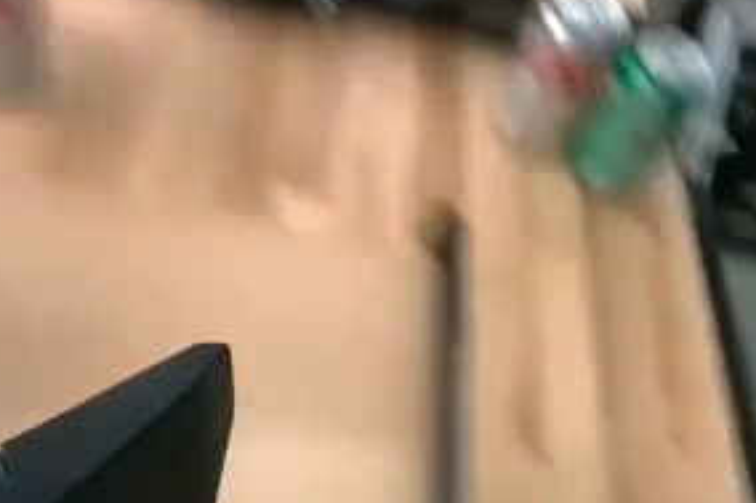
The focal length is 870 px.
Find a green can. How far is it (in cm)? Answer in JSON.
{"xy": [629, 123], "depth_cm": 61.5}
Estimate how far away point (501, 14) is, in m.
0.754
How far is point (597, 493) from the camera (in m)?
0.524
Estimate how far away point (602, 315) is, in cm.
60.6
